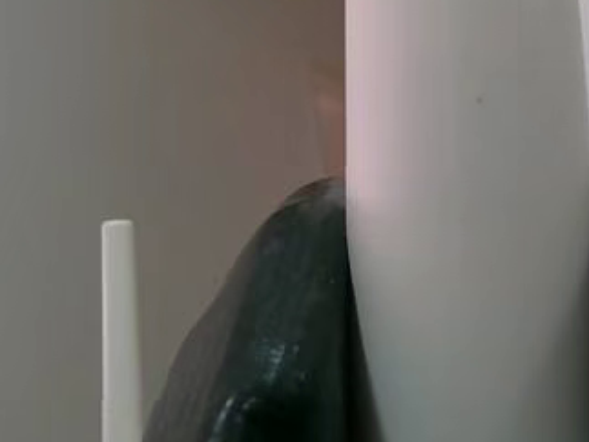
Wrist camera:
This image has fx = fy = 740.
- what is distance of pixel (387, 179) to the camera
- 7.4 centimetres
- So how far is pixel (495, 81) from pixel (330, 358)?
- 3.0 centimetres
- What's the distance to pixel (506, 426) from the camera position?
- 6.8 centimetres
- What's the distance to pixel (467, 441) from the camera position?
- 6.8 centimetres
